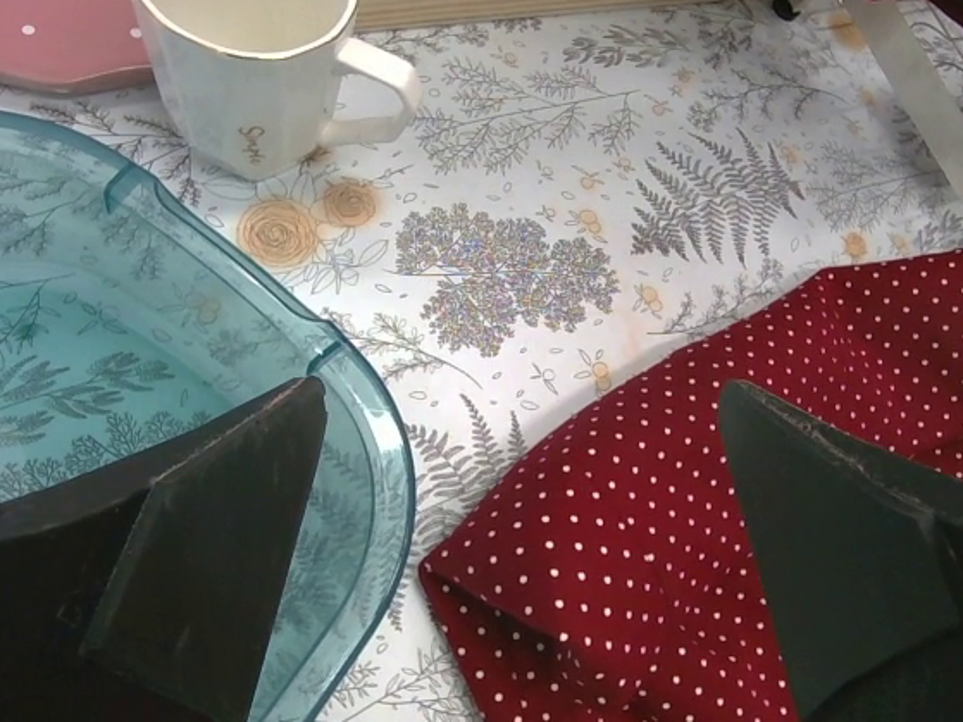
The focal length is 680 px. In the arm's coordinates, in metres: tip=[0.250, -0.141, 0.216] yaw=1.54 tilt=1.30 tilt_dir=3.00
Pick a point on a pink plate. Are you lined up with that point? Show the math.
Pink plate: at (64, 33)
Where the gripper would land if it went straight down: (414, 475)
Offset right in the image ≈ -0.176 m
Offset up in the image ≈ 0.215 m
Image right, in the arm's axes = (cos(yaw), sin(yaw)) = (cos(1.54), sin(1.54)) = (0.031, 1.000)
Image up, in the arm's axes = (-sin(yaw), cos(yaw)) = (-1.000, 0.031)
Move = offset right × image right + offset up × image up = -0.176 × (0.031, 1.000) + 0.215 × (-1.000, 0.031) = (-0.220, -0.169) m
New position = tip + move = (0.250, -0.141) + (-0.220, -0.169) = (0.030, -0.310) m
Distance to move = √((-0.220)² + (-0.169)²) = 0.277 m
Lined up (within 0.02 m)? 0.277 ≥ 0.02, so no
